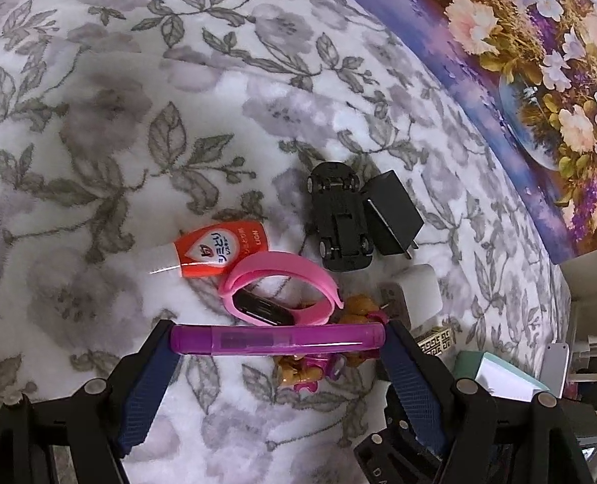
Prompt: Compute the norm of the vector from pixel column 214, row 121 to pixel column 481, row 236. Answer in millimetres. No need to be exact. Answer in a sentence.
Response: My estimate is 306 millimetres.

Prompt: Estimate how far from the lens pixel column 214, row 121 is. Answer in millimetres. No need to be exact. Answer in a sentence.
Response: It's 195 millimetres away.

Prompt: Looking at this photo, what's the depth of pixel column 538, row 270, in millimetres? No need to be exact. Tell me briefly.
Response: Looks like 401 millimetres.

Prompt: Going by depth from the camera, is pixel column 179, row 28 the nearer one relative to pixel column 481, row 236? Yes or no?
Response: yes

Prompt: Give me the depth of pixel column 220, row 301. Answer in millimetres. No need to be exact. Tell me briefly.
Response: Approximately 176 millimetres.

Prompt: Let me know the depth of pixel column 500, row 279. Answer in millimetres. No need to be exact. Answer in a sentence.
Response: It's 325 millimetres away.

